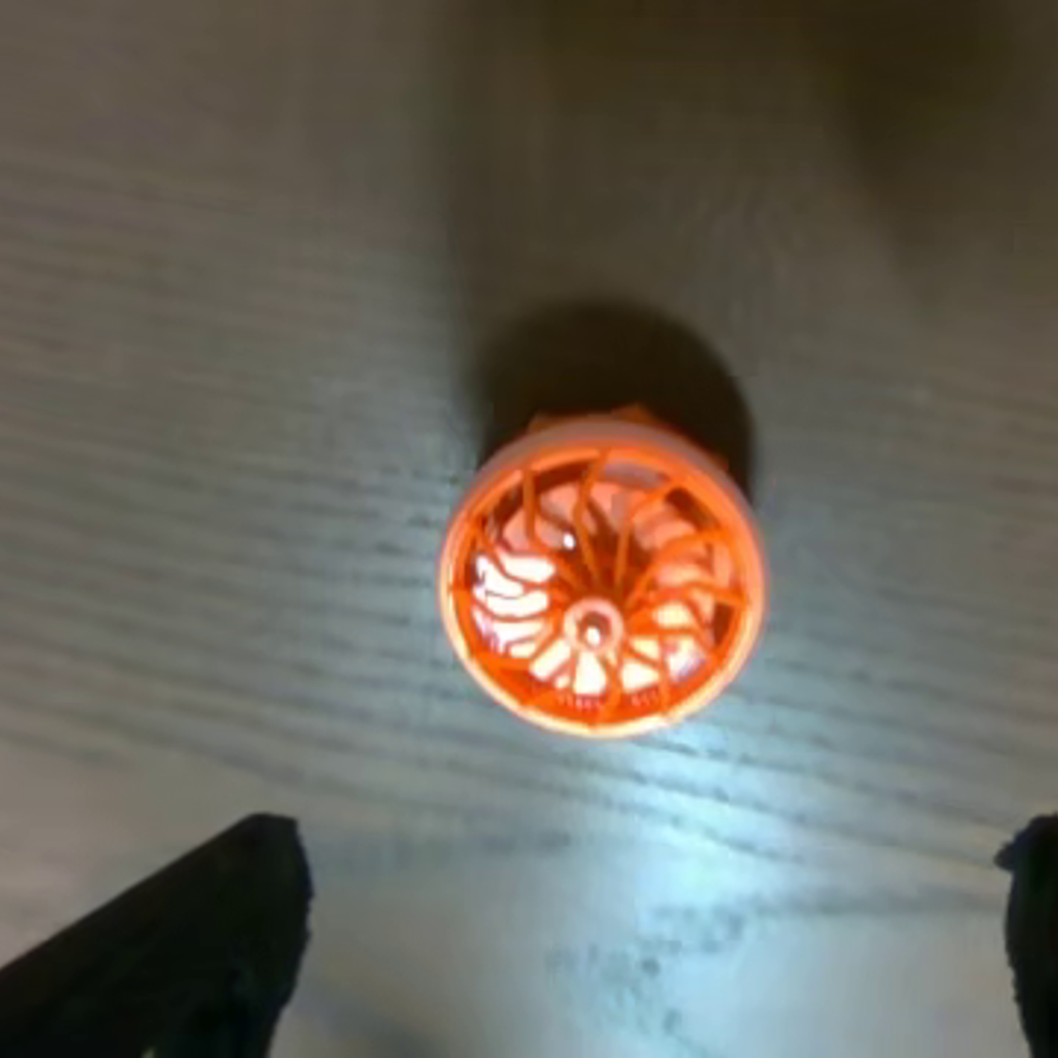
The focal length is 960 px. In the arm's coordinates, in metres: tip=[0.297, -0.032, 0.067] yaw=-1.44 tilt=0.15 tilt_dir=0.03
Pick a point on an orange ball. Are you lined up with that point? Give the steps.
Orange ball: at (601, 574)
Going straight down, the gripper lands at: (630, 650)
Error right in the picture ≈ -0.005 m
Error up in the picture ≈ 0.012 m
Picture right, in the arm's axes = (cos(yaw), sin(yaw)) = (cos(-1.44), sin(-1.44)) = (0.130, -0.991)
Picture up, in the arm's axes = (-sin(yaw), cos(yaw)) = (0.991, 0.130)
Move = error right · picture right + error up · picture up = -0.005 · (0.130, -0.991) + 0.012 · (0.991, 0.130) = (0.011, 0.007) m
Target = tip + move = (0.297, -0.032) + (0.011, 0.007) = (0.308, -0.025) m
Length of the move = √(0.011² + 0.007²) = 0.013 m
Lined up (within 0.02 m)? 0.013 < 0.02, so yes
